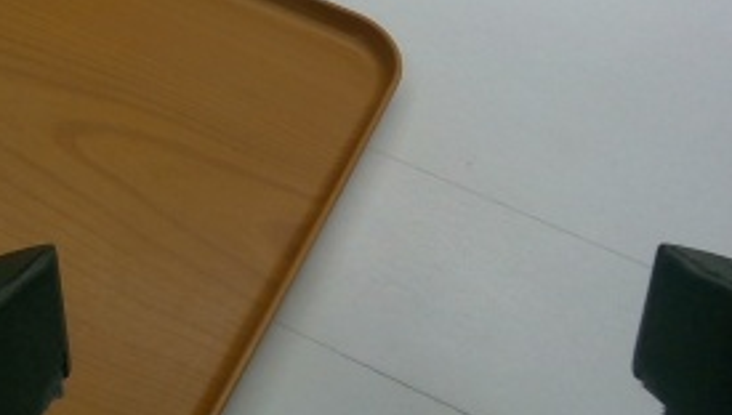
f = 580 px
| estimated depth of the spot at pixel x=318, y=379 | 19.8 centimeters |
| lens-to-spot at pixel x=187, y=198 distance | 22.2 centimeters |
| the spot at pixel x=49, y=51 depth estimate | 24.6 centimeters |
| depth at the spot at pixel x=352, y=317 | 21.3 centimeters |
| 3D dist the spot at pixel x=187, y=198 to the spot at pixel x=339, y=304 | 7.3 centimeters |
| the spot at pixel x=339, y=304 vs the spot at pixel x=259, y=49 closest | The spot at pixel x=339, y=304 |
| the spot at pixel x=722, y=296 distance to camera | 8.2 centimeters |
